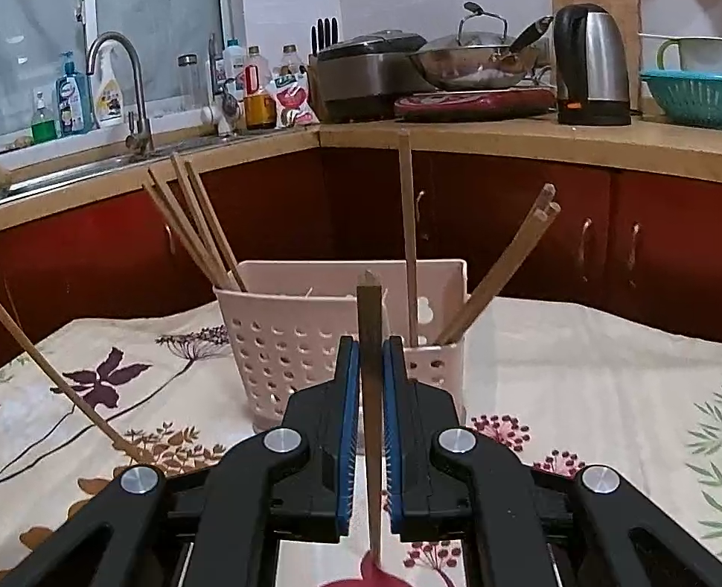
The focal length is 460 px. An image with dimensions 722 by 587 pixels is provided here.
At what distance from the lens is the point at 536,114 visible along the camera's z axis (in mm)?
950

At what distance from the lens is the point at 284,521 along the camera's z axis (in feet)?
0.233

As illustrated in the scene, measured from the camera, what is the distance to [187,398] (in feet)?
1.494

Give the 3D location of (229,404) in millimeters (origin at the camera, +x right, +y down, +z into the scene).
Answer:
(-133, 115, 445)

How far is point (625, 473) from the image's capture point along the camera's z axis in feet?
0.966

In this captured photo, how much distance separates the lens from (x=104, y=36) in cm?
94.2

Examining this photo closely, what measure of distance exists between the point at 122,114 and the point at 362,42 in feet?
2.682

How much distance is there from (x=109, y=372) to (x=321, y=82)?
3.222 ft

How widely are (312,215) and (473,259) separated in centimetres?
46.3

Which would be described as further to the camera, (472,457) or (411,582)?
(411,582)

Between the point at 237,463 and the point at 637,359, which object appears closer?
the point at 237,463

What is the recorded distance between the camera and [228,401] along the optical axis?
0.448 metres

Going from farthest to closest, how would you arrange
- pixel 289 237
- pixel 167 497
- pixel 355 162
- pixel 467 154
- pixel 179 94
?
1. pixel 179 94
2. pixel 289 237
3. pixel 355 162
4. pixel 467 154
5. pixel 167 497

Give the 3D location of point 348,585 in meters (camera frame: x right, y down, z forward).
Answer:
(-0.009, 0.190, 0.254)

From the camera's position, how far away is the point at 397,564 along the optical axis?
0.267m

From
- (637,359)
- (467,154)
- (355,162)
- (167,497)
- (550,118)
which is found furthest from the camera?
(355,162)

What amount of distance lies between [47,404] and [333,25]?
4.411 feet

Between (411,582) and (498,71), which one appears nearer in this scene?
(411,582)

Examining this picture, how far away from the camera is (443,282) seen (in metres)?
0.349

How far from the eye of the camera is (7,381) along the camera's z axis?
480 mm

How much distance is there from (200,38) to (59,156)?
709 mm

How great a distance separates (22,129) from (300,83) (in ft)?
3.133

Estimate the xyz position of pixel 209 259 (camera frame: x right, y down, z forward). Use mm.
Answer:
(-113, -24, 330)
